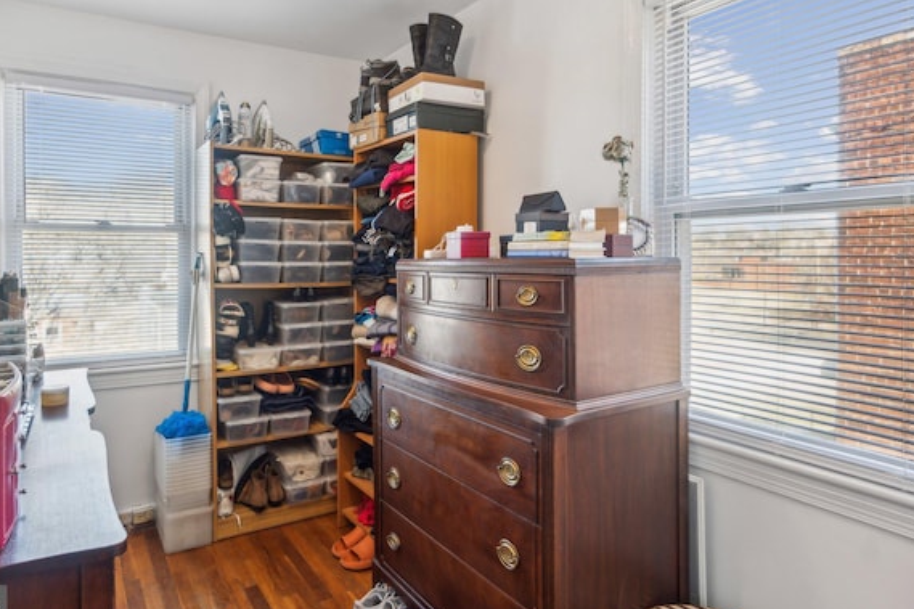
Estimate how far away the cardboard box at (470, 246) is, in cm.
180.7
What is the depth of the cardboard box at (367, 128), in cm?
280.2
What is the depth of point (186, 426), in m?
2.809
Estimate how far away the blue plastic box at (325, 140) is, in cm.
313.5
